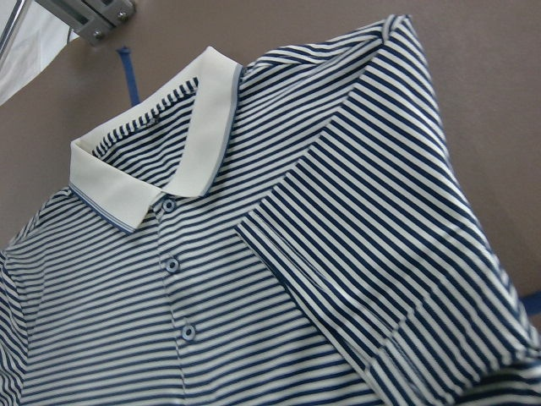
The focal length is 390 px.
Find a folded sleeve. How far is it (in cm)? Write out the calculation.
Pixel: (389, 245)
Opposite edges: (284, 285), (471, 209)
Apparent span = √((471 − 284)² + (285 − 209)²) = 202 px
Real span ≈ 12.1 cm
Distance from the camera = focal length × real span ÷ apparent span = 390 × 12.1 ÷ 202 = 23.4 cm
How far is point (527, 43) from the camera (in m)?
0.232
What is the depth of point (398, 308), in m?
0.222
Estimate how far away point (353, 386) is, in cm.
22.8
